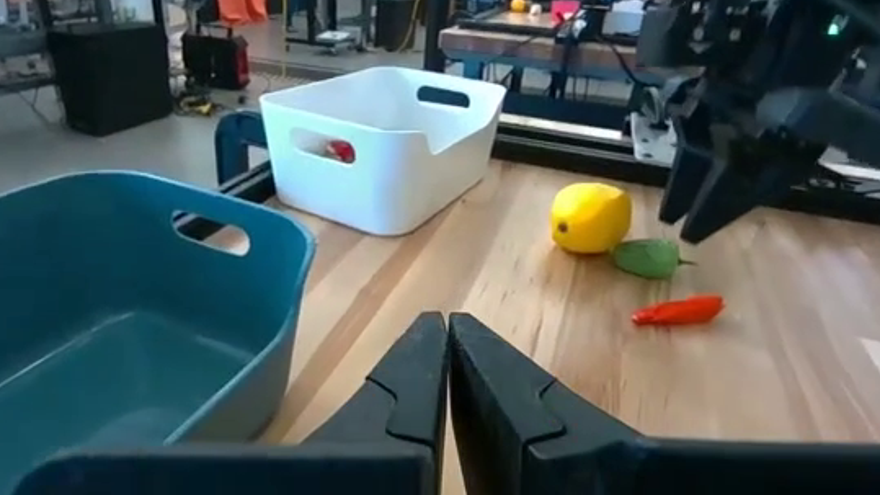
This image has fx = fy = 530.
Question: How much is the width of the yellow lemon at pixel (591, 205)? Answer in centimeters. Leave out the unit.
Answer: 5.5

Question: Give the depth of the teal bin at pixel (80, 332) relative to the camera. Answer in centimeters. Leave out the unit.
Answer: 26.2

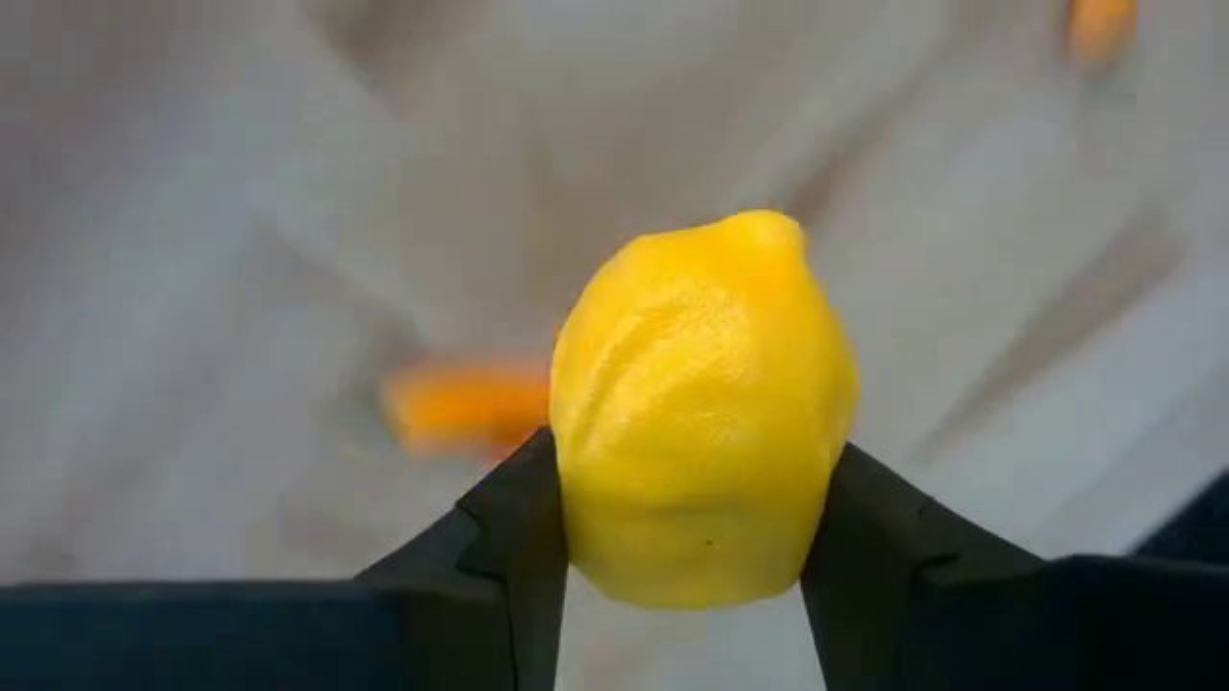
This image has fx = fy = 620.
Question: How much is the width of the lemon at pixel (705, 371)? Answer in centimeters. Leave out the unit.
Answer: 4.2

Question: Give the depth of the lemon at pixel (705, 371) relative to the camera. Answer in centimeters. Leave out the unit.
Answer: 7.8

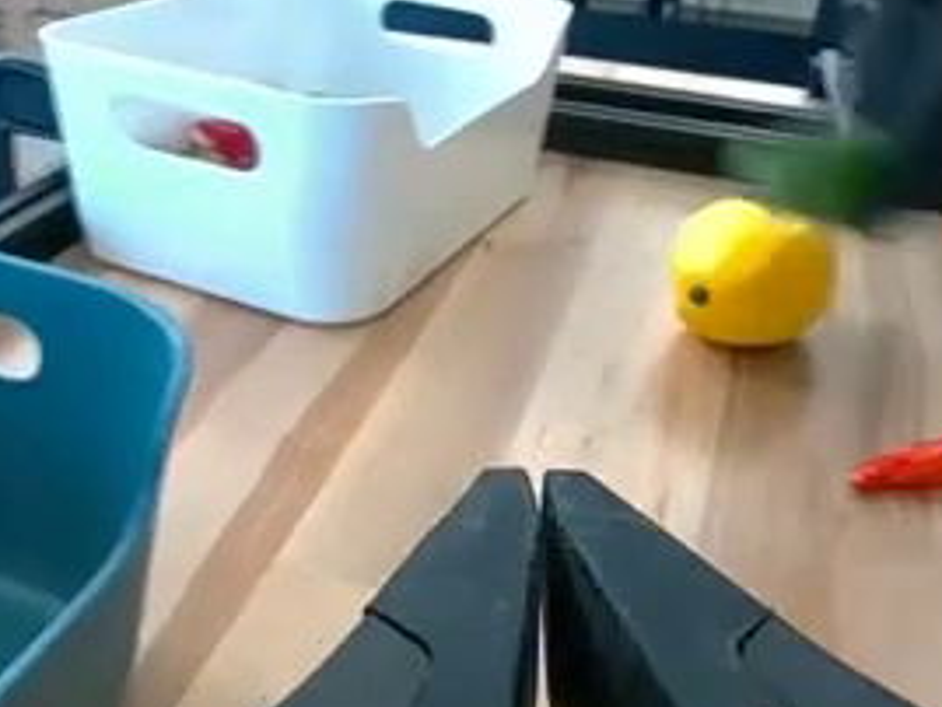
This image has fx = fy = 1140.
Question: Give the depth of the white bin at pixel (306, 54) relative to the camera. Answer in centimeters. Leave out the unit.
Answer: 53.4

